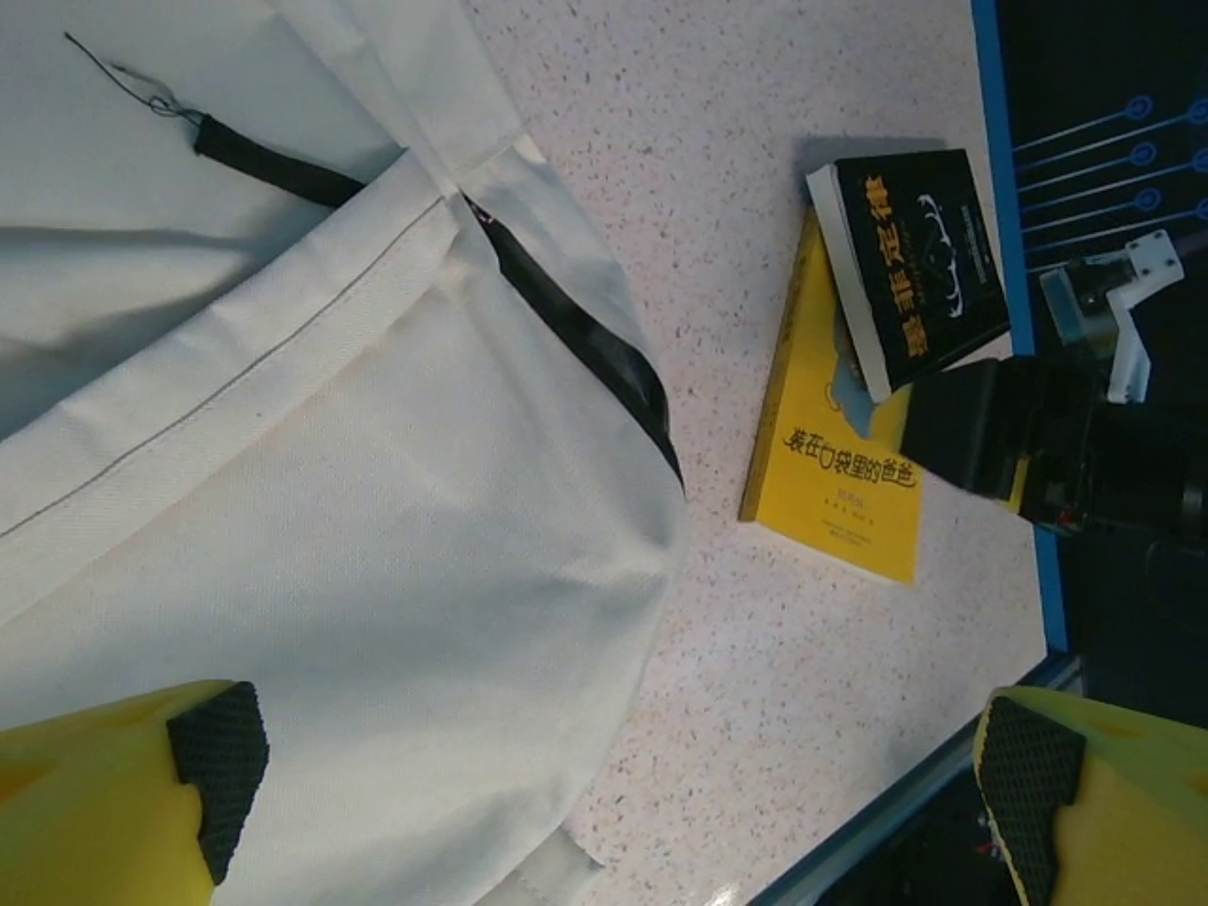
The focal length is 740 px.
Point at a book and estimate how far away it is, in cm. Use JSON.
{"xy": [899, 216], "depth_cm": 47.1}
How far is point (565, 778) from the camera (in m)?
0.252
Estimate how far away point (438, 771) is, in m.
0.227
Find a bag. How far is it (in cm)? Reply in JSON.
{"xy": [342, 461], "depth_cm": 24.5}
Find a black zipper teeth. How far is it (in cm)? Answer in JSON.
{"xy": [572, 325], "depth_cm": 30.1}
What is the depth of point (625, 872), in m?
0.361
